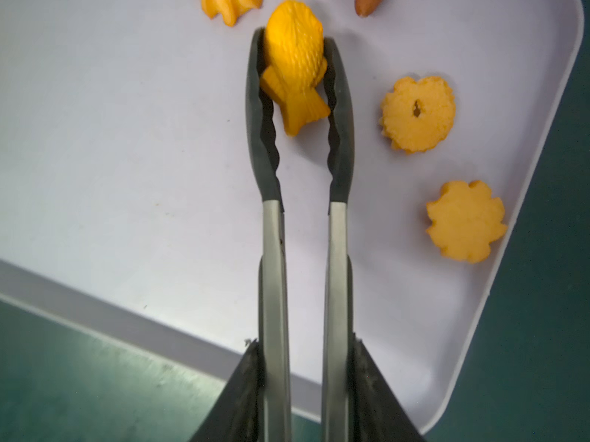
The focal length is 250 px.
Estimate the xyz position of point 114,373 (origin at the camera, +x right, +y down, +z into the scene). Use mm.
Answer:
(-113, 89, 163)

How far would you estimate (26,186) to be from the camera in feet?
0.515

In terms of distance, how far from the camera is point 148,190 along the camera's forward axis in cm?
15.4

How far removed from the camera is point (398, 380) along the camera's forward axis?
15.4 cm

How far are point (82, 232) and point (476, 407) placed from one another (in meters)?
0.263

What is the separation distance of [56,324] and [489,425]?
0.277 metres

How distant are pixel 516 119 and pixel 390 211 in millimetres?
91

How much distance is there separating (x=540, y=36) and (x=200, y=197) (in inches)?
8.73

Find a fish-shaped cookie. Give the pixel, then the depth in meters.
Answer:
(294, 63), 0.113 meters

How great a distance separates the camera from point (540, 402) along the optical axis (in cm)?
15.4

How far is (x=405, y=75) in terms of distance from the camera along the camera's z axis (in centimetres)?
14.6

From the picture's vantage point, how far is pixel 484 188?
136 mm

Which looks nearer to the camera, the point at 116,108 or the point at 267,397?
the point at 267,397

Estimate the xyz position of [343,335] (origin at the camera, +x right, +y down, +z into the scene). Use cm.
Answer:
(1.5, 3.2, 7.5)

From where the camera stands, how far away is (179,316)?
0.158 m

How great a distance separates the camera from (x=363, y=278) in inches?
6.00

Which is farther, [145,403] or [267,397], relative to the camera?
[145,403]
